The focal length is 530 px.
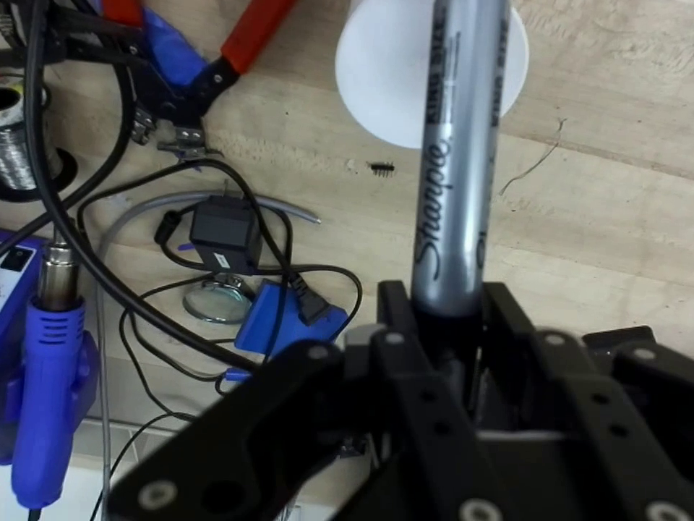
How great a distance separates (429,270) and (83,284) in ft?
1.27

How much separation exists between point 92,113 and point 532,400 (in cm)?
31.6

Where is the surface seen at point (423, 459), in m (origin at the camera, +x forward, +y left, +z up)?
(0.080, -0.012, -0.030)

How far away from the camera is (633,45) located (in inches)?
10.70

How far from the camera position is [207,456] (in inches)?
3.47

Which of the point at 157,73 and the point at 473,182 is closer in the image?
the point at 473,182

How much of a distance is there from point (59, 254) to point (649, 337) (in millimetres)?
462

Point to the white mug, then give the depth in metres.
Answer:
(382,80), 0.208 metres

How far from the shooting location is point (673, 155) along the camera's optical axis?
0.32 metres

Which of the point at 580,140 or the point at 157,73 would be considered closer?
the point at 157,73

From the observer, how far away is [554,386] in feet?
0.35

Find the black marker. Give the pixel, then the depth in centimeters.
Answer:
(457, 181), 14.3 centimeters

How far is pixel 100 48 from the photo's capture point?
11.17 inches

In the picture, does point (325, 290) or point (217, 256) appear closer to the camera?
point (217, 256)

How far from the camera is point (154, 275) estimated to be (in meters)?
0.46

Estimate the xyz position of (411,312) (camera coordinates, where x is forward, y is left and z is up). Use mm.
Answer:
(155, -19, -15)

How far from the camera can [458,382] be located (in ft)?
0.50

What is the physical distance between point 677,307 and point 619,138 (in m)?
0.19

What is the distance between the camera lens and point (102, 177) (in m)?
0.34
